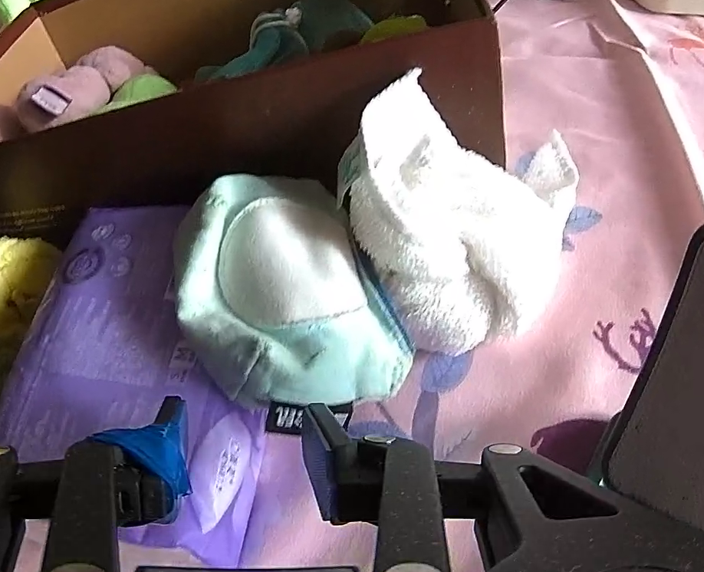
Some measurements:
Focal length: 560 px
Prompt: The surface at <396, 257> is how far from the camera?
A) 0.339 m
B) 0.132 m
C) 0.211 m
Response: C

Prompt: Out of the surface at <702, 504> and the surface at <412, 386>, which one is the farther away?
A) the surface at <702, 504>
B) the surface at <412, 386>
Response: B

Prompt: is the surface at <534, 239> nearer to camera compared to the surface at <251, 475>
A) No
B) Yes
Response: A

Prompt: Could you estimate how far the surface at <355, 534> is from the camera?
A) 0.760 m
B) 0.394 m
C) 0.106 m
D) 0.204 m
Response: D

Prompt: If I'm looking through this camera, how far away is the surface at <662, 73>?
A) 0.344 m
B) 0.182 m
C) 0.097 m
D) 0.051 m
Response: A

